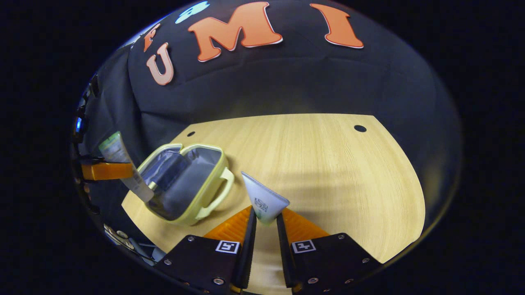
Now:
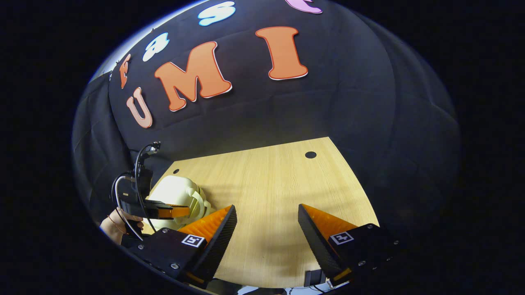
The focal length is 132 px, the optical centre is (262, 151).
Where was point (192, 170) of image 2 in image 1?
[211, 133]
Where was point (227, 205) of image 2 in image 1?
[258, 175]
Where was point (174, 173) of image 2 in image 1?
[188, 135]
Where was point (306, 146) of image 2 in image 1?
[352, 119]
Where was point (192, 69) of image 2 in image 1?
[236, 21]
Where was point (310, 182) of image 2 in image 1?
[366, 157]
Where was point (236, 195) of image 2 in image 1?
[273, 163]
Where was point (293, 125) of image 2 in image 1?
[342, 93]
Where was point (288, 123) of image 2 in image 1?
[338, 91]
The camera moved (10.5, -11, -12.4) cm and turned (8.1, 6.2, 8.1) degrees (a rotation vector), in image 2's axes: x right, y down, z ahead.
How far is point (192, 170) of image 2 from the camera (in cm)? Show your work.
Same point in image 1: (211, 133)
Lens distortion: too large to triangulate
Estimated depth ≈ 74.0 cm
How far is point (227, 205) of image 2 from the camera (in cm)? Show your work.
Same point in image 1: (258, 175)
Lens distortion: too large to triangulate
Estimated depth ≈ 47.0 cm
